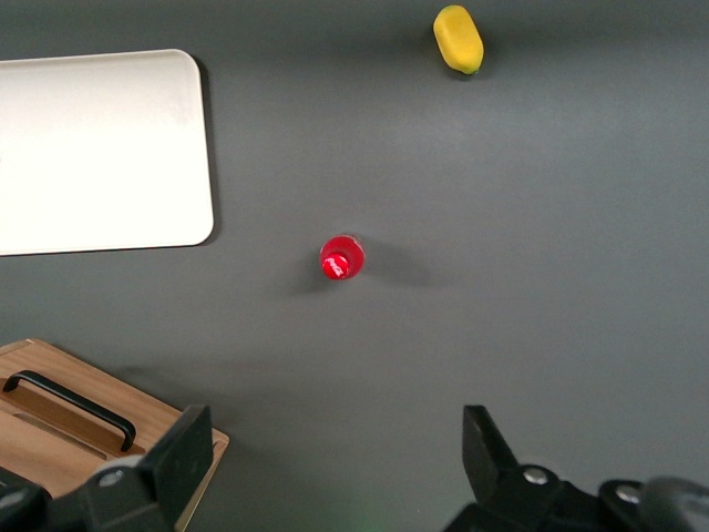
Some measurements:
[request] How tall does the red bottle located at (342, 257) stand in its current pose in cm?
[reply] 18.5
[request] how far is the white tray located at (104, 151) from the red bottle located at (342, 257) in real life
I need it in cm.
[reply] 42.0
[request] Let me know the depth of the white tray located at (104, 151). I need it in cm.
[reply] 61.4
